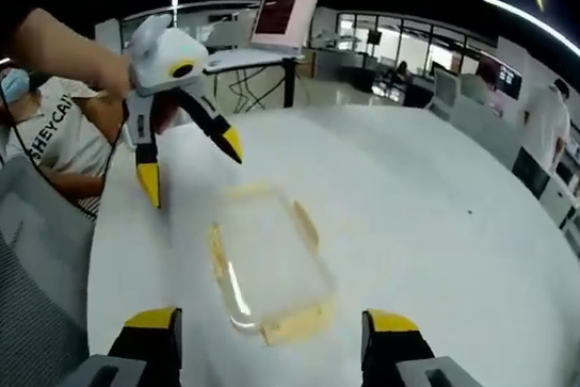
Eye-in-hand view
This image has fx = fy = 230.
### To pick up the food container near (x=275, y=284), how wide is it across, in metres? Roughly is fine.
That'd be about 0.11 metres.

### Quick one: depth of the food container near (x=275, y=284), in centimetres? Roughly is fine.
I'd estimate 21 centimetres.

